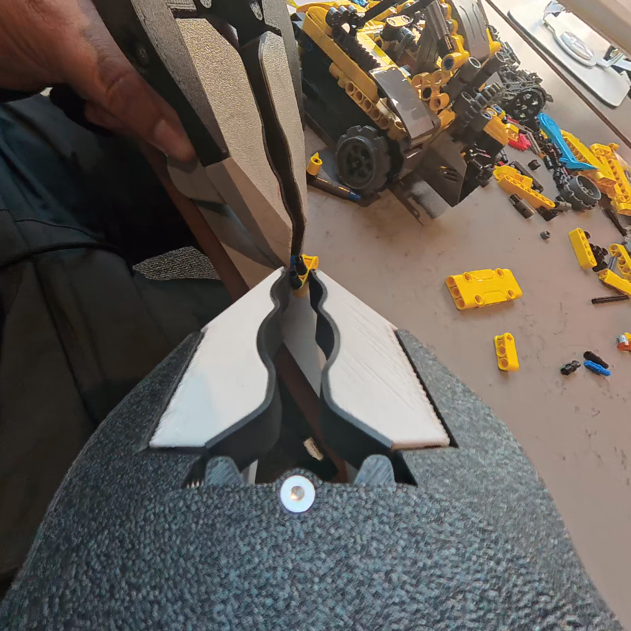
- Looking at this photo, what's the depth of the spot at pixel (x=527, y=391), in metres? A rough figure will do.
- about 0.20 m
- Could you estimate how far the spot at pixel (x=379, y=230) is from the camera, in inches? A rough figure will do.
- about 8 in
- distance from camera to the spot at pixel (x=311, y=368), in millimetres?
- about 150 mm
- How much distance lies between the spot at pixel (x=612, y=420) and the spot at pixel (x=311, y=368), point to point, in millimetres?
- about 213 mm
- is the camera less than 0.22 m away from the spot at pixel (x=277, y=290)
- yep
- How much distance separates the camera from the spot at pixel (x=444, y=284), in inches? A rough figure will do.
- about 8 in
